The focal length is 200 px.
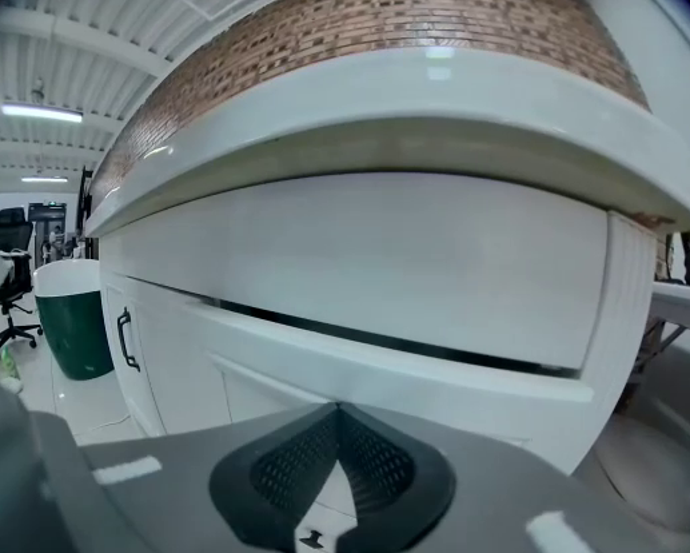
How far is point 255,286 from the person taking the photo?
138 millimetres

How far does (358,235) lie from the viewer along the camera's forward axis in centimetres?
10.9

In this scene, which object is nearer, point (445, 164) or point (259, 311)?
point (445, 164)

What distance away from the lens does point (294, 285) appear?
126 mm

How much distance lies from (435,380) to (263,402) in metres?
0.127

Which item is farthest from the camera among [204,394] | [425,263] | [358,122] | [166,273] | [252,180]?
[166,273]

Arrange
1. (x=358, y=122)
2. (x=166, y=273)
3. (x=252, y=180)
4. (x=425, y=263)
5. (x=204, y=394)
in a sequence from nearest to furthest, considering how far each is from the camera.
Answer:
1. (x=358, y=122)
2. (x=425, y=263)
3. (x=252, y=180)
4. (x=204, y=394)
5. (x=166, y=273)

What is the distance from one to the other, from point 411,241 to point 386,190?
0.096ft

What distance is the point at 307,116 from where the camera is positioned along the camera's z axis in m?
0.083

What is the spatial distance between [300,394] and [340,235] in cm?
10.1

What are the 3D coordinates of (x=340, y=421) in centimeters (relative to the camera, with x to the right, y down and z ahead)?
(-0.2, 7.8, 9.3)

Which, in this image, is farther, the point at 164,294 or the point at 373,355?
the point at 164,294

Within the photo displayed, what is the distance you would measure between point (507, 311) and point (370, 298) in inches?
2.85

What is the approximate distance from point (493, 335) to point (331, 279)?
0.093m

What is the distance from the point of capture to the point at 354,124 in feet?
0.247

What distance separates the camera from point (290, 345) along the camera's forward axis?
0.378ft

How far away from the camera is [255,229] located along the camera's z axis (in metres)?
0.133

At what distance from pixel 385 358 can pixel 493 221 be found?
0.090m

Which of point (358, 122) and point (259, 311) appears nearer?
point (358, 122)

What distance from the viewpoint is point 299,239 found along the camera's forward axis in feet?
0.399

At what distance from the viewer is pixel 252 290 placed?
139 mm

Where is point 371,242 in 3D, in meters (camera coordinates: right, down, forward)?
(0.014, -0.018, 0.106)

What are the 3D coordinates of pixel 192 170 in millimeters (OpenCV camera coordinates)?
(-103, -76, 114)
